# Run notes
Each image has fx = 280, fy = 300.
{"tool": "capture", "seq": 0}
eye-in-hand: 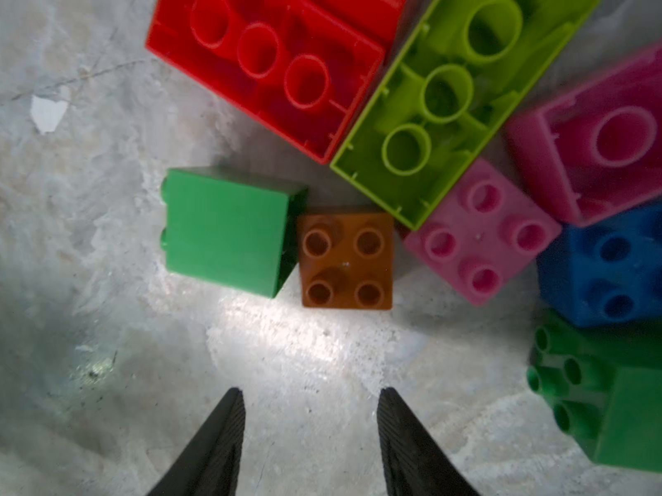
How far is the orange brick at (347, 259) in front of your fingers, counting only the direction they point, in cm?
1.9 cm
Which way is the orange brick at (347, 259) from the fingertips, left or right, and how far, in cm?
1.3 cm right
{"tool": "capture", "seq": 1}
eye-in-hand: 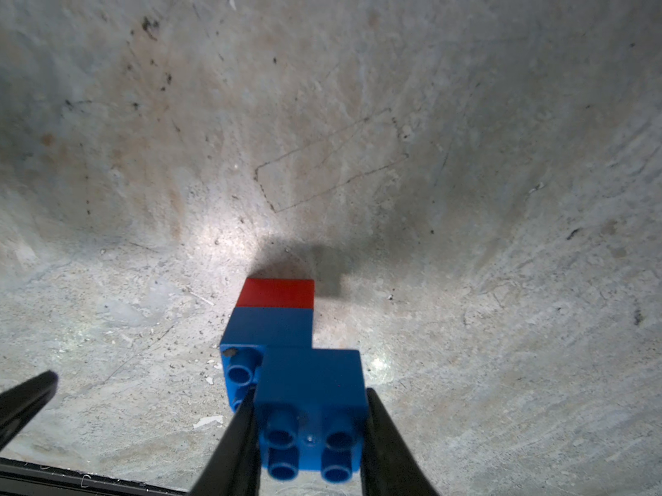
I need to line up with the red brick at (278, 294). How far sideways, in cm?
1.2 cm left
